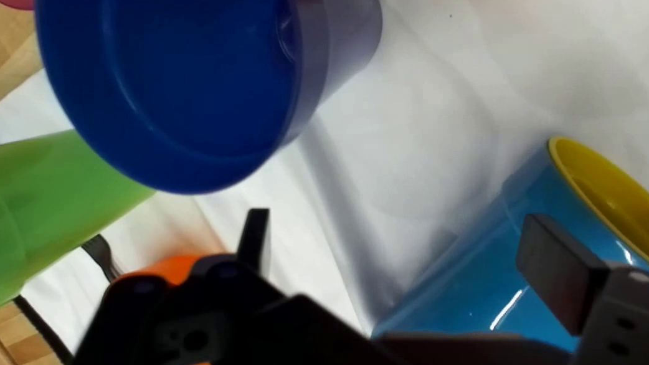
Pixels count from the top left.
<question>Give me the depth of the upright dark blue cup seen at (182, 66). Report lengths in centimeters. Format: JSON</question>
<answer>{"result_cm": 16.8}</answer>
<question>Give me the depth of the point at (172, 70). Report lengths in centimeters. Format: JSON</question>
<answer>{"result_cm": 16.7}</answer>
<question>Give me the depth of the point at (25, 210). Report lengths in centimeters. Format: JSON</question>
<answer>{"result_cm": 23.3}</answer>
<question>Give me the depth of the point at (166, 110). Report lengths in centimeters. Format: JSON</question>
<answer>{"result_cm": 16.6}</answer>
<question>Give me the depth of the point at (438, 309). Report lengths in centimeters. Format: JSON</question>
<answer>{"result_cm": 22.7}</answer>
<question>Give me the depth of the point at (162, 154). Report lengths in centimeters. Format: JSON</question>
<answer>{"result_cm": 15.9}</answer>
